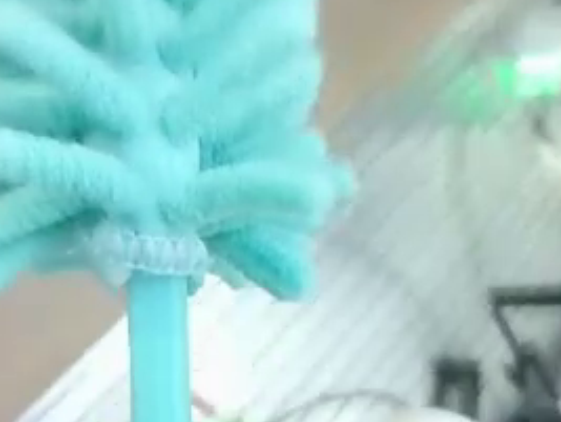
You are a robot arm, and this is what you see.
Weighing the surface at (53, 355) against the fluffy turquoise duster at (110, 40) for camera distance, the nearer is the fluffy turquoise duster at (110, 40).
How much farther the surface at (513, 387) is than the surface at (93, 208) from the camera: eighty-seven centimetres.
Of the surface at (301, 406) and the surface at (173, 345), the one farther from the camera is the surface at (301, 406).
